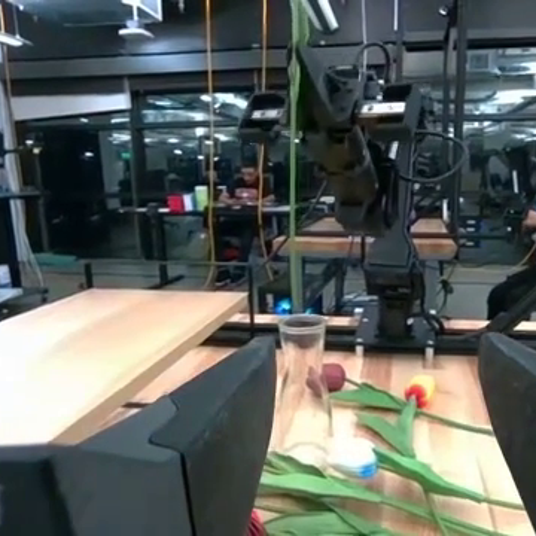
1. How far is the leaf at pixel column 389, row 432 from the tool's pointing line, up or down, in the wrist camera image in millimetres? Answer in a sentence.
For the arm to point straight at the leaf at pixel column 389, row 432, its up/down shift in the gripper's own frame is 280mm down.
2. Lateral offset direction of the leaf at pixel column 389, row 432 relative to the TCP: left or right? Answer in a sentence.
The lateral correction needed for the leaf at pixel column 389, row 432 is to the right.
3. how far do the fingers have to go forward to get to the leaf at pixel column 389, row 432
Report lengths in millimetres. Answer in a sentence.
Along the tool axis, the leaf at pixel column 389, row 432 sits beyond the tool tip by 328mm.
